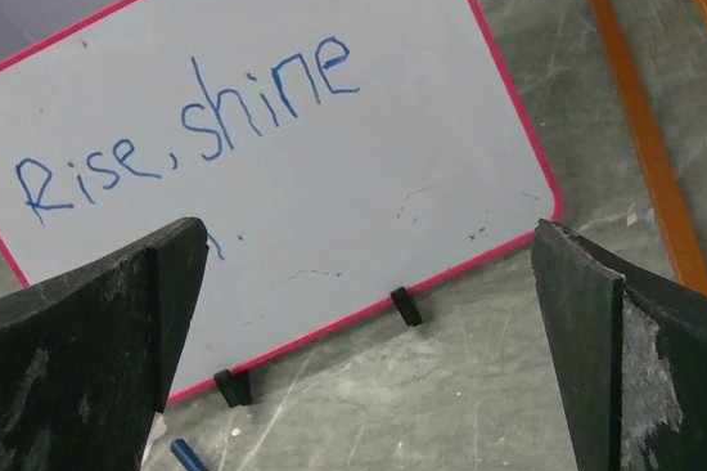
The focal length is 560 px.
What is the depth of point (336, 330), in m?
0.48
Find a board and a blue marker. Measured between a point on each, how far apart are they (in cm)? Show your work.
Board: pixel (279, 102), depth ≈ 42.0 cm
Blue marker: pixel (178, 447), depth ≈ 44.8 cm
Gap in the image plane ≈ 28.9 cm
Depth gap = 44.8 - 42.0 = 2.8 cm
Total distance = √(gap in the image plane² + depth gap²) = √(28.9² + 2.8²) = 29.0 cm
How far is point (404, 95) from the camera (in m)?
0.42
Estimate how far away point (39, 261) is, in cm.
44.0
